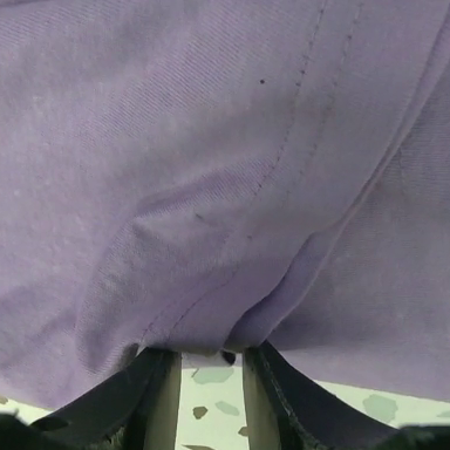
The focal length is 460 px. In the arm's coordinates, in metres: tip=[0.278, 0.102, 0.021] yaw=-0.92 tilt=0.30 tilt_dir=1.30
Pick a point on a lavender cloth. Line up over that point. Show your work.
Lavender cloth: at (76, 182)
Spot straight below the gripper: (210, 339)
Offset right in the image ≈ -0.038 m
Offset up in the image ≈ 0.051 m
Image right, in the arm's axes = (cos(yaw), sin(yaw)) = (cos(-0.92), sin(-0.92)) = (0.606, -0.796)
Image up, in the arm's axes = (-sin(yaw), cos(yaw)) = (0.796, 0.606)
Move = offset right · image right + offset up · image up = -0.038 · (0.606, -0.796) + 0.051 · (0.796, 0.606) = (0.018, 0.061) m
New position = tip + move = (0.278, 0.102) + (0.018, 0.061) = (0.296, 0.163) m
Distance to move = √(0.018² + 0.061²) = 0.064 m
Lined up to begin with (within 0.02 m)? 0.064 ≥ 0.02, so no
